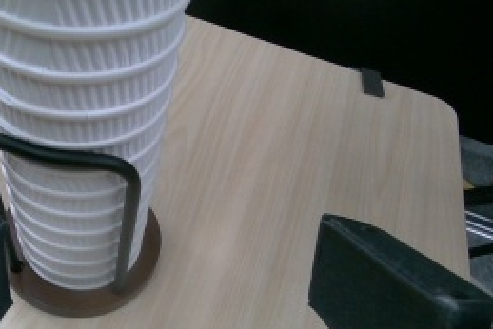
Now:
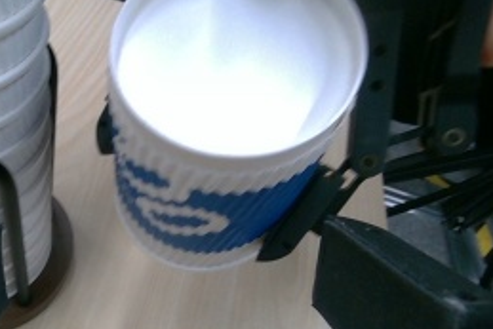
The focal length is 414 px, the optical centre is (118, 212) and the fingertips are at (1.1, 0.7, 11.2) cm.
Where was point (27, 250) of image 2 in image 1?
[132, 242]
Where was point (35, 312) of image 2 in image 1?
[126, 300]
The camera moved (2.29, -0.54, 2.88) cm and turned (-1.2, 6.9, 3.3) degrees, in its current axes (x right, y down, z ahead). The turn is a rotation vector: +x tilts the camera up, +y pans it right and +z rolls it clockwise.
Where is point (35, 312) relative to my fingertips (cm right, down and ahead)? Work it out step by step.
In image 1: (126, 300)
Lens distortion: small
Corrected for the turn = (126, 300) rotated by (1.2, -6.9, -3.3) degrees = (81, 292)
Shift in x = 81 - 35 = 46 px
Pixels from centre = 81 - 118 = -37 px
Depth = (focal length * move right - pixels from centre * move ahead) / shift = (414 * 2.29 - (-37) * 2.88) / 46 = (948.06 - (-106.56)) / 46 = 1054.62 / 46 = 22.9 cm
Right of the camera = (x - centre x) * depth / focal length = (35 - 118) * 22.9 / 414 = -4.6 cm
Down from the camera = (y - centre y) * depth / focal length = (312 - 212) * 22.9 / 414 = 5.5 cm
Offset = (right, down, depth) - fingertips = (-4.6, 5.5, 22.9) - (1.1, 0.7, 11.2) = (-5.7, 4.8, 11.7) cm
Between the fingers? no
